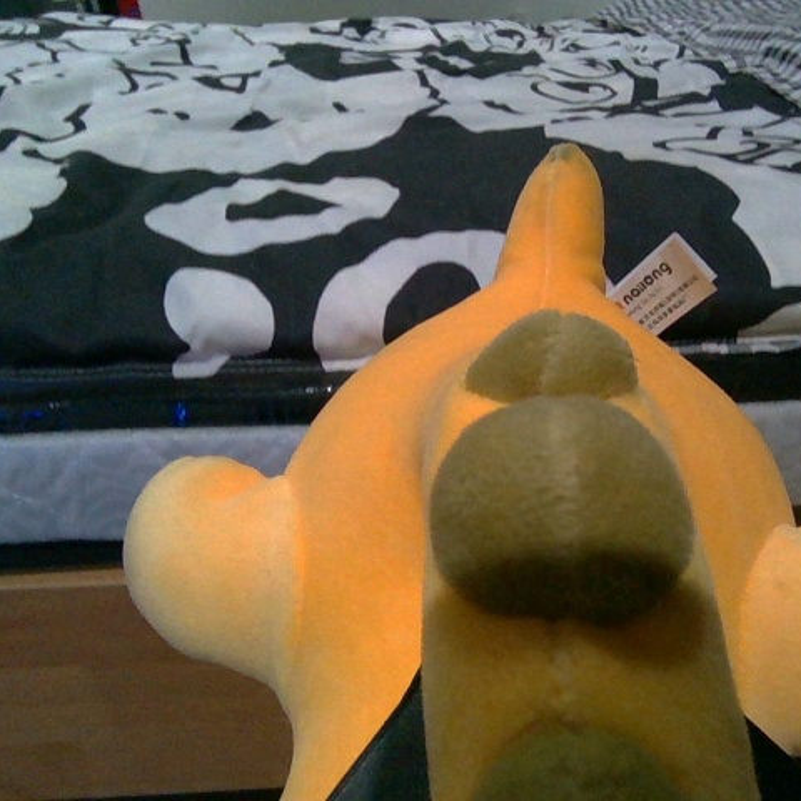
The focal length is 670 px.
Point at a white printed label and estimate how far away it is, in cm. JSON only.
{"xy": [673, 279], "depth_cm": 20.5}
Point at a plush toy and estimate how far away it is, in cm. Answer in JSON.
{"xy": [529, 491], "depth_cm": 6.2}
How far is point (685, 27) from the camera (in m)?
0.92
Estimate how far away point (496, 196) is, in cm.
31.6
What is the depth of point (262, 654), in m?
0.12
